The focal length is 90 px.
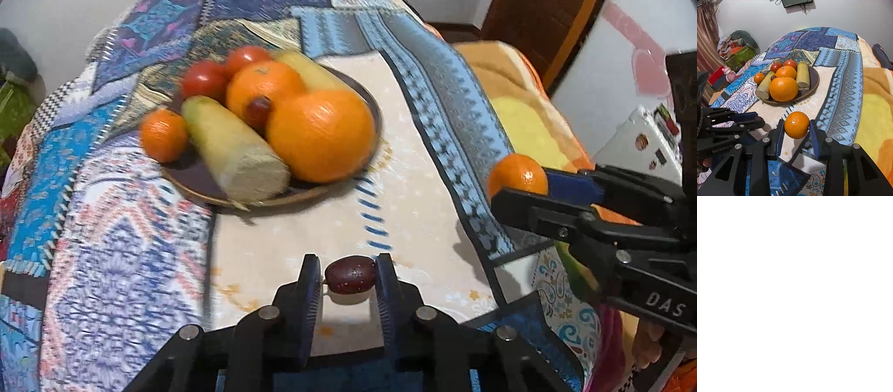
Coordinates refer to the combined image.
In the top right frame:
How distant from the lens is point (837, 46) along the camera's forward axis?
0.347m

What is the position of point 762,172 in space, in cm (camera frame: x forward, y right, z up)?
(4.3, -2.1, -4.7)

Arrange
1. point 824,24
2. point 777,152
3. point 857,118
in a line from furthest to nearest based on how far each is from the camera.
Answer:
point 824,24 > point 857,118 > point 777,152

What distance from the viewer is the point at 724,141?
8.2 centimetres

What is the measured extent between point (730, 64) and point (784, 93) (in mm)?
1719

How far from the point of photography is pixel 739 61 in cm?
126.1

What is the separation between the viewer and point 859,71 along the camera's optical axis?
19.4cm

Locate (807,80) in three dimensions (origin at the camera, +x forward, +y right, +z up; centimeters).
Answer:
(23.2, 3.2, 4.5)

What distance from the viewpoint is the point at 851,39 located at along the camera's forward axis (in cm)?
36.1

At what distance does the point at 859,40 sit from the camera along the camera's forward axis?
357 mm

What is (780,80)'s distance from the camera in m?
0.200

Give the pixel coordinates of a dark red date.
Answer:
[773, 77]

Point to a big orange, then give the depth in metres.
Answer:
(784,89), 0.193 metres

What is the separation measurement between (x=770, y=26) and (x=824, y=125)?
5.210ft

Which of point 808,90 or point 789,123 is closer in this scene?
point 789,123

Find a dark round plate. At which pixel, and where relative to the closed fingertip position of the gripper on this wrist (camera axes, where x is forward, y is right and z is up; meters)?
[815, 78], offset (0.127, 0.054, 0.094)

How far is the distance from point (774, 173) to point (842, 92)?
0.215m

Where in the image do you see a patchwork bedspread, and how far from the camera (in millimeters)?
[829,39], 391 millimeters

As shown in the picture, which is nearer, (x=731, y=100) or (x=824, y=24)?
(x=731, y=100)

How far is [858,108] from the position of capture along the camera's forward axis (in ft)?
0.504

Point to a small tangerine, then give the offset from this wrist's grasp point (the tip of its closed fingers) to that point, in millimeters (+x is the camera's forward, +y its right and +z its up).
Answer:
[759,78], offset (142, -113, 101)

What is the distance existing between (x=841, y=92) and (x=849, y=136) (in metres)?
0.102
